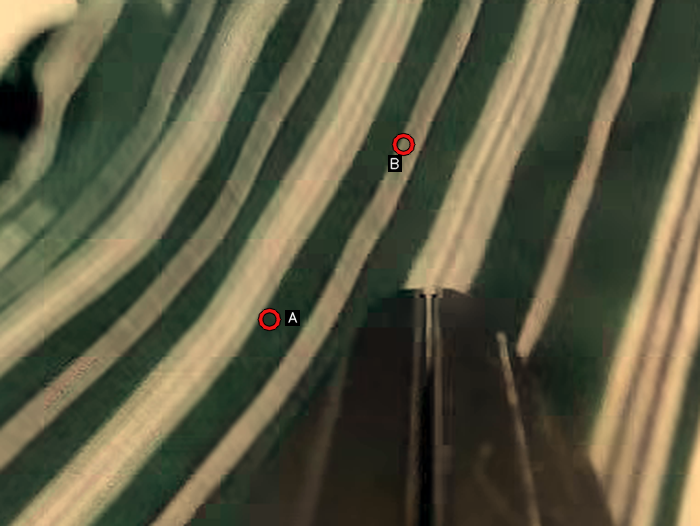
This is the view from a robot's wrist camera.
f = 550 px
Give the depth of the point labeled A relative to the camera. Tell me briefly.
Close to 12.9 cm.
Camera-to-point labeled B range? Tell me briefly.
Estimated at 13.9 cm.
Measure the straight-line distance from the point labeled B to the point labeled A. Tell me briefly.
Roughly 5.4 cm in a straight line.
